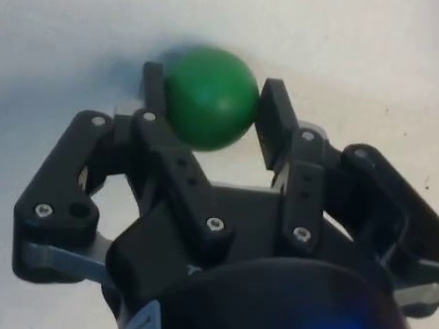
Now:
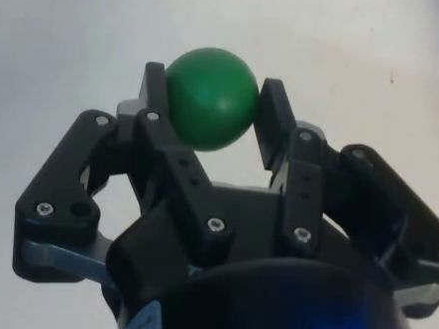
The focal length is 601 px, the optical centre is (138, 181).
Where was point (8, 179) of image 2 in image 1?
out of view
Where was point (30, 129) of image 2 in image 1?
out of view
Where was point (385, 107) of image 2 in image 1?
hidden
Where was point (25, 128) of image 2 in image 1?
out of view
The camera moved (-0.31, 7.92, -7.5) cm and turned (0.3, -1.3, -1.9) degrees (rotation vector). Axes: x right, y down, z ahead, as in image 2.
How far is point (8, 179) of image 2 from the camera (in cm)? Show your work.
Same point in image 1: out of view, so can't triangulate
Depth ~ 44.7 cm
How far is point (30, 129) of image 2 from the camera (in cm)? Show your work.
Same point in image 1: out of view, so can't triangulate
Depth ~ 41.9 cm
